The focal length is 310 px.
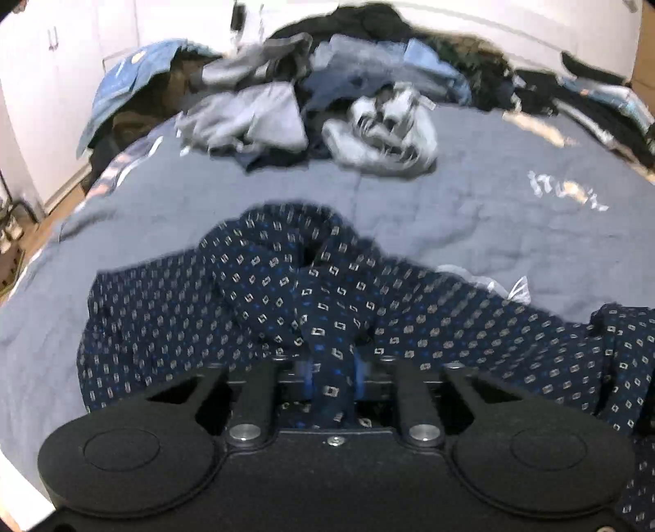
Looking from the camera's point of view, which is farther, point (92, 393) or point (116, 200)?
point (116, 200)

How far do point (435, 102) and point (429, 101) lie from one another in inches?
1.55

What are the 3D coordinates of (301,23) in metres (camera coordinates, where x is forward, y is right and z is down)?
(1.085, -0.161, -1.164)

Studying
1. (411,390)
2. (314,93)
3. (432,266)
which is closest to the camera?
(411,390)

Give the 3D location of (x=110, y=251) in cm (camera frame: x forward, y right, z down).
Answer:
(26.9, -24.6, -2.2)

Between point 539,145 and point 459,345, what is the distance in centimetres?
62.5

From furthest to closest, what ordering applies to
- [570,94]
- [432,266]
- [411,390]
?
1. [570,94]
2. [432,266]
3. [411,390]

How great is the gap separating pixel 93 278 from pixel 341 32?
4.298ft

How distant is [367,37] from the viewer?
1.010 metres

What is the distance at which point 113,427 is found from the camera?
0.050m

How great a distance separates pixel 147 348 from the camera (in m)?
0.184

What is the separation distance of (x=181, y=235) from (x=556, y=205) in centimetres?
49.7

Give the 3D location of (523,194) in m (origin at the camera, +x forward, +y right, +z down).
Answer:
(0.367, 0.266, -0.108)

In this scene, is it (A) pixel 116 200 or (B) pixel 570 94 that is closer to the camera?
(A) pixel 116 200

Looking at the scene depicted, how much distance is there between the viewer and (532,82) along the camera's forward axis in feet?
3.602

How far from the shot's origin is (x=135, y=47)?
132.7 cm

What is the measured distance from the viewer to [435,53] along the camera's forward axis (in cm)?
63.9

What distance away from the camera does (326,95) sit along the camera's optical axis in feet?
1.253

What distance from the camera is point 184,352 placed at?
0.187 m

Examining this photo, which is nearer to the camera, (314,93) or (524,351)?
(524,351)

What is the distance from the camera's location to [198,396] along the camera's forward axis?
0.246 ft

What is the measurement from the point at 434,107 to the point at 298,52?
35.2 centimetres

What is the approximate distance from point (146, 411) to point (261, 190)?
311mm
